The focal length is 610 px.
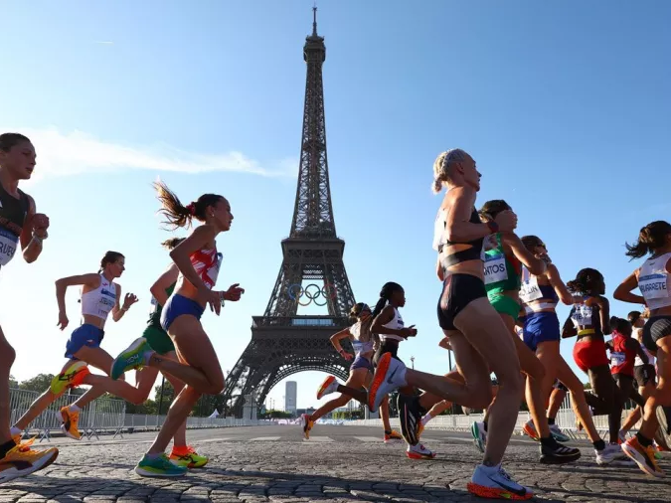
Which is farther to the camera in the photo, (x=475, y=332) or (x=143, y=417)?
(x=143, y=417)

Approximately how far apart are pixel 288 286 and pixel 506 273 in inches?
1846

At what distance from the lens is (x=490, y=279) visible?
181 inches

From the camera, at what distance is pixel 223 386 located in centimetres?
419

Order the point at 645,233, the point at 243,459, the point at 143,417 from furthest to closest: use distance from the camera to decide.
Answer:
the point at 143,417
the point at 243,459
the point at 645,233

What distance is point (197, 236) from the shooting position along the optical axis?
4.08m

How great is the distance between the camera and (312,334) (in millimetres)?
47498

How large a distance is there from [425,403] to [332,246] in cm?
4677

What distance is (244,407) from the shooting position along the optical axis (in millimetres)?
53510

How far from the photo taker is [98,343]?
20.7ft

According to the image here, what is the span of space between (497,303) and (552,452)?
1.23m

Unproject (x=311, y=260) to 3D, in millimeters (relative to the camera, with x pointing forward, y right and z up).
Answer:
(52336, -2053, -810)

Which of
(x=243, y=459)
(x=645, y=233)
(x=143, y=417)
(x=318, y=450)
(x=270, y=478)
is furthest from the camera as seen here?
(x=143, y=417)

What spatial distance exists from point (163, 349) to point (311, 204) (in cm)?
5140

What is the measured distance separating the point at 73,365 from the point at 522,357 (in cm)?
343

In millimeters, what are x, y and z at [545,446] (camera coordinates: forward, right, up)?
(4732, 1599, -1492)

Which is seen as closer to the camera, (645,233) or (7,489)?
(7,489)

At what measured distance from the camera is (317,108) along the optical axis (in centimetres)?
6032

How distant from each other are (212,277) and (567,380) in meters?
3.10

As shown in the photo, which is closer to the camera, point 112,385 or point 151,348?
point 151,348

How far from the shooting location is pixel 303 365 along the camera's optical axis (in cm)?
4985

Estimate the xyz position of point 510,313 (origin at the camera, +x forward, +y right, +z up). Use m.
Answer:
(4.47, 1.26, -0.45)

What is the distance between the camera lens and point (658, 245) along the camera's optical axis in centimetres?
479
